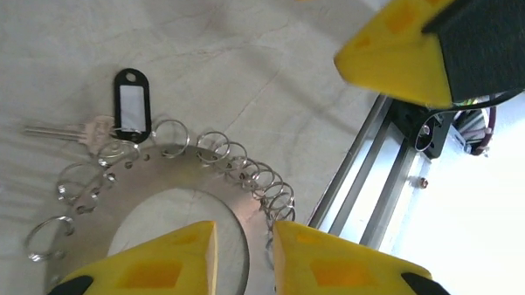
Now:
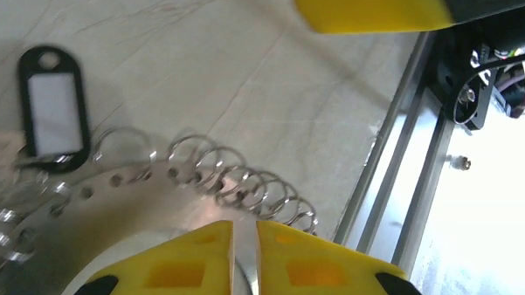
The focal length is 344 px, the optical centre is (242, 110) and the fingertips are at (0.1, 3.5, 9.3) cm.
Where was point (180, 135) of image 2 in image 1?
[205, 131]
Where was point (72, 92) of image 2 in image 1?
[142, 97]
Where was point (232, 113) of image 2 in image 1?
[240, 122]
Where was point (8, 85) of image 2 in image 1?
[108, 89]
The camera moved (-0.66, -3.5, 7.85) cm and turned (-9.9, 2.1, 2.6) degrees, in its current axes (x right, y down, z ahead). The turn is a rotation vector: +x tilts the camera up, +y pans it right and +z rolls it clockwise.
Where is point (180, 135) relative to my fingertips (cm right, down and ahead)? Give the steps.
Match in image 1: (205, 131)
Lens distortion: small
Corrected for the turn = (205, 131) rotated by (9.9, -2.1, -2.6) degrees = (192, 73)
Shift in y = 73 - 135 = -62 px
Pixels from centre = 73 - 110 = -37 px
Depth = (focal length * move down - pixels from centre * move ahead) / shift = (344 * (-3.5) - (-37) * 7.85) / (-62) = (-1204 - (-290.45)) / (-62) = -913.55 / (-62) = 14.7 cm
Right of the camera = (x - centre x) * depth / focal length = (180 - 242) * 14.7 / 344 = -2.6 cm
Down from the camera = (y - centre y) * depth / focal length = (135 - 110) * 14.7 / 344 = 1.1 cm
From the fingertips = (right, down, depth) - fingertips = (-2.6, 1.1, 14.7) - (0.1, 3.5, 9.3) = (-2.7, -2.4, 5.4) cm
Would closing now pinch that exact spot? no
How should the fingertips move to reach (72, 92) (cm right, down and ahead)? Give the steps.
Match in image 1: (142, 97)
Lens distortion: small
Corrected for the turn = (142, 97) rotated by (9.9, -2.1, -2.6) degrees = (124, 41)
Shift in x = 124 - 72 = 52 px
Pixels from centre = 124 - 242 = -118 px
Depth = (focal length * move right - pixels from centre * move ahead) / shift = (344 * (-0.66) - (-118) * 7.85) / 52 = (-227.04 - (-926.3)) / 52 = 699.26 / 52 = 13.4 cm
Right of the camera = (x - centre x) * depth / focal length = (72 - 242) * 13.4 / 344 = -6.6 cm
Down from the camera = (y - centre y) * depth / focal length = (92 - 110) * 13.4 / 344 = -0.7 cm
From the fingertips = (right, down, depth) - fingertips = (-6.6, -0.7, 13.4) - (0.1, 3.5, 9.3) = (-6.7, -4.2, 4.1) cm
Would closing now pinch that exact spot? no
